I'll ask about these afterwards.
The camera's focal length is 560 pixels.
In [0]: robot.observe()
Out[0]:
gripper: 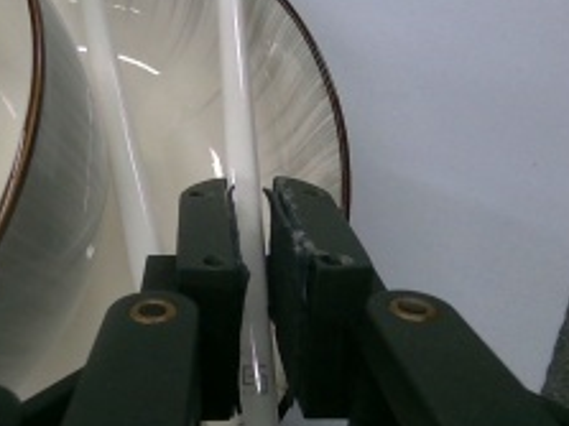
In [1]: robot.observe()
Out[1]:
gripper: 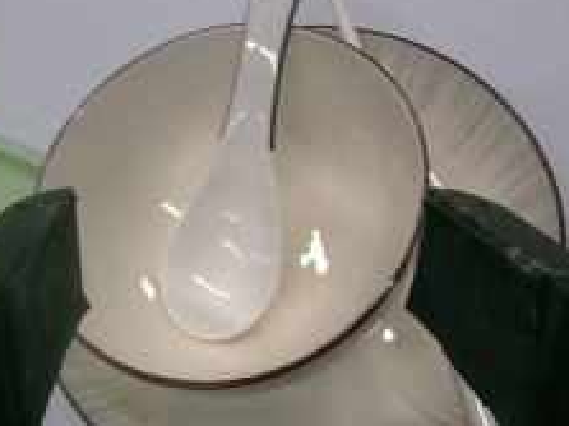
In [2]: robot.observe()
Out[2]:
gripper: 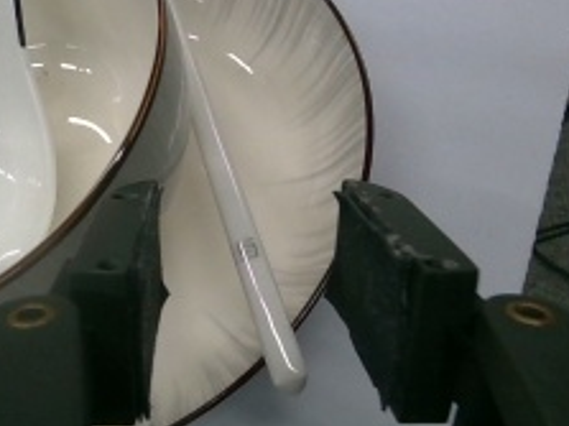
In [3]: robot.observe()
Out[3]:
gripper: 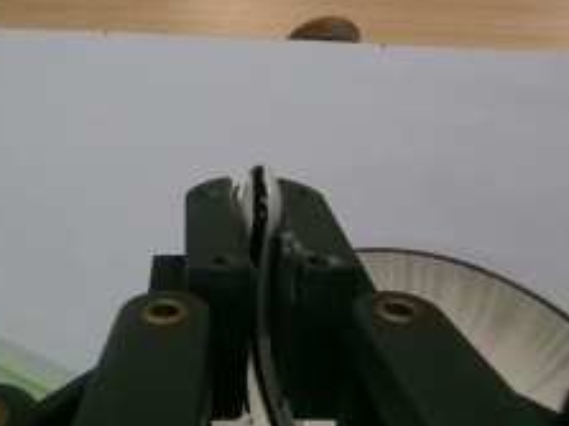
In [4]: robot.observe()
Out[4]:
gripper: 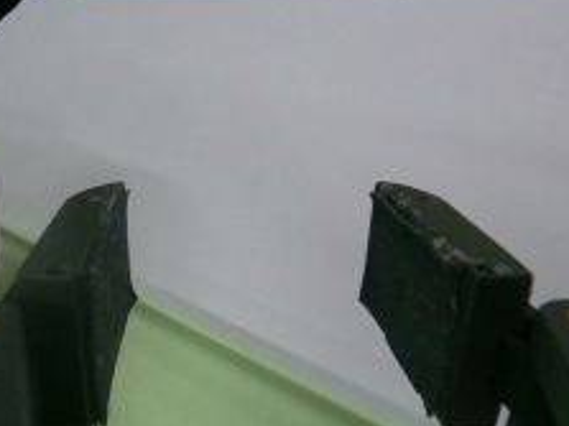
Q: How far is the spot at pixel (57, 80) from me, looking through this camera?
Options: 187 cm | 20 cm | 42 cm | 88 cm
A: 42 cm
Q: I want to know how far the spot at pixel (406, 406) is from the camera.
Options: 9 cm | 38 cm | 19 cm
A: 19 cm
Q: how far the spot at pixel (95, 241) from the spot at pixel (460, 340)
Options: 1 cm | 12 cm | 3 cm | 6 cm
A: 6 cm
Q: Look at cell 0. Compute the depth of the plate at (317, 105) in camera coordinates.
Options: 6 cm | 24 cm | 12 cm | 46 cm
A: 12 cm
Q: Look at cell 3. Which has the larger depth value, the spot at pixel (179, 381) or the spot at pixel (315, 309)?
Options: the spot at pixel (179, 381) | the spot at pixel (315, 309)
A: the spot at pixel (315, 309)
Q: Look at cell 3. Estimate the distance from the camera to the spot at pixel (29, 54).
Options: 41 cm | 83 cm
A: 41 cm
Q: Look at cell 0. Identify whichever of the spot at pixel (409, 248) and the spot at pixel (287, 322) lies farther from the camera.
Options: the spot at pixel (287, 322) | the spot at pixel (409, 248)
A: the spot at pixel (409, 248)
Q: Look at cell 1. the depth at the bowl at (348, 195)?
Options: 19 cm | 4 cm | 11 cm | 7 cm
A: 19 cm
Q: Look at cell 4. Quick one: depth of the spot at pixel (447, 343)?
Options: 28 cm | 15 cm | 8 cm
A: 8 cm
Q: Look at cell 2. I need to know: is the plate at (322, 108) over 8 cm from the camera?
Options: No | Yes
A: Yes
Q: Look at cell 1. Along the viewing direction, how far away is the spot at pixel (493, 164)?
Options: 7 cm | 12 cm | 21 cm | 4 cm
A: 21 cm
